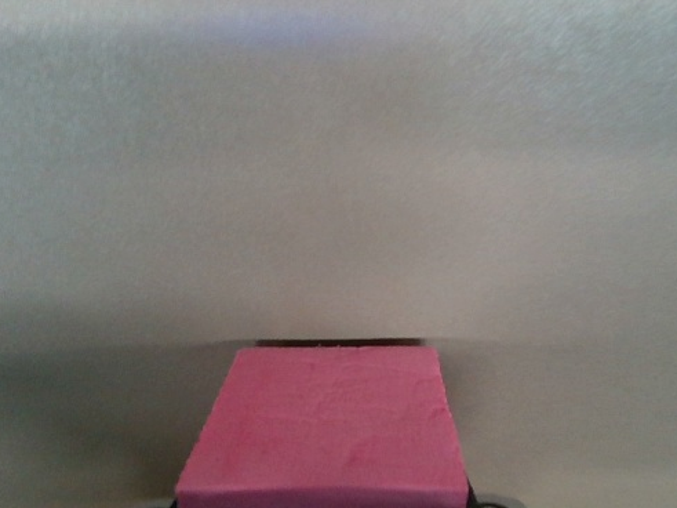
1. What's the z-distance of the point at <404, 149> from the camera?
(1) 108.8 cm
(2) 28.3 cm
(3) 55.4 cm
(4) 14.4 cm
(4) 14.4 cm
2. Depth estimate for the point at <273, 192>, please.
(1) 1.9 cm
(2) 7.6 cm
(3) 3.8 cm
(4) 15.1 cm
(4) 15.1 cm
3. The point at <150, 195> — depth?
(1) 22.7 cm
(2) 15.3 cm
(2) 15.3 cm
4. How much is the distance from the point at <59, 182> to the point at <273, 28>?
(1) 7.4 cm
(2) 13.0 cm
(1) 7.4 cm
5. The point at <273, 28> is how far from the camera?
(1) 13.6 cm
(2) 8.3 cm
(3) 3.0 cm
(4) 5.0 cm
(1) 13.6 cm
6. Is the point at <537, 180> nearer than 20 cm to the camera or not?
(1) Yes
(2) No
(1) Yes
